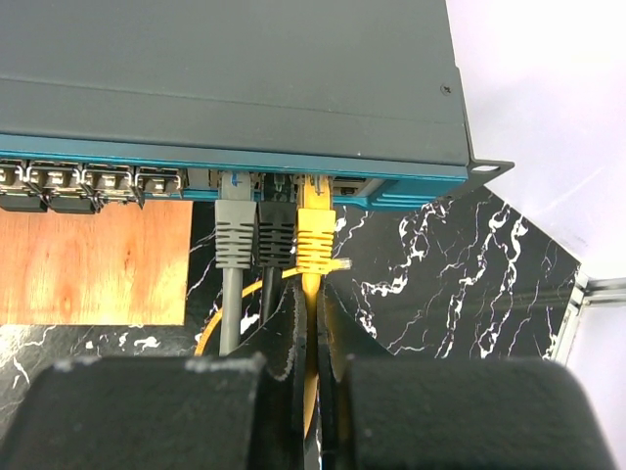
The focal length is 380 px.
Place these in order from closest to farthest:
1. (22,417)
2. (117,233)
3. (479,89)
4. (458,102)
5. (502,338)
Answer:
(22,417) → (458,102) → (117,233) → (479,89) → (502,338)

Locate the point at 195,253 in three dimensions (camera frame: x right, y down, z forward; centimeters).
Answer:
(-13.3, 1.5, 41.9)

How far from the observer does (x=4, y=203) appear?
0.119 meters

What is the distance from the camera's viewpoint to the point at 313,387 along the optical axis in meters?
0.103

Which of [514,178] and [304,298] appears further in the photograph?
[514,178]

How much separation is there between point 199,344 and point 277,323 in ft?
1.063

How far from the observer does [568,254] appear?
58.5 cm

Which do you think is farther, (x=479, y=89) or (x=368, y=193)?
(x=479, y=89)

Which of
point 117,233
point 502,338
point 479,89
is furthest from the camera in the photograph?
point 502,338

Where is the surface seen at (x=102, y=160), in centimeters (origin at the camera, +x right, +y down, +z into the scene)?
(-6.3, -2.3, 11.1)

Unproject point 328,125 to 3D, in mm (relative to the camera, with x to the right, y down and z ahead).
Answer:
(4, -38, 128)

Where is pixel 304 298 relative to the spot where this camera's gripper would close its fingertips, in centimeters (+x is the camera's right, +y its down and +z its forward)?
(-0.2, 0.0, -2.6)

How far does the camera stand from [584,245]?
1.835ft

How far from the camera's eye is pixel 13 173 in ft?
0.369

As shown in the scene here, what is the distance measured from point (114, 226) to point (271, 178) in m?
0.321

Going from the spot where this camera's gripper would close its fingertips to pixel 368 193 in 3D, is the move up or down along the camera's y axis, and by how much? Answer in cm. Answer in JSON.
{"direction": "up", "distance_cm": 3.8}

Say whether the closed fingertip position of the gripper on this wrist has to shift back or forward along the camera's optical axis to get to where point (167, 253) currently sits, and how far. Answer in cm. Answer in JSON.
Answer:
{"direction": "forward", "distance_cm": 25.1}

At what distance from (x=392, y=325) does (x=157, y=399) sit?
0.461 meters

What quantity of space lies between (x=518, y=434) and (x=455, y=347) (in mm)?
503

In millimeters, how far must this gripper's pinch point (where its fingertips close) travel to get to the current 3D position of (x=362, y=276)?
330

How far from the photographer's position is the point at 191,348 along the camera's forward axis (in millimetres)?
398

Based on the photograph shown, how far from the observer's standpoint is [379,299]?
18.64 inches

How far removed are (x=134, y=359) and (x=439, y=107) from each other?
0.138 meters

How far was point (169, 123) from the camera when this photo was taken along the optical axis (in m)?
0.114

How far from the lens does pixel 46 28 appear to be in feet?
0.363

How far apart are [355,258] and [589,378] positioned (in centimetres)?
39.2

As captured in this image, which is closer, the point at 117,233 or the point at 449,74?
the point at 449,74
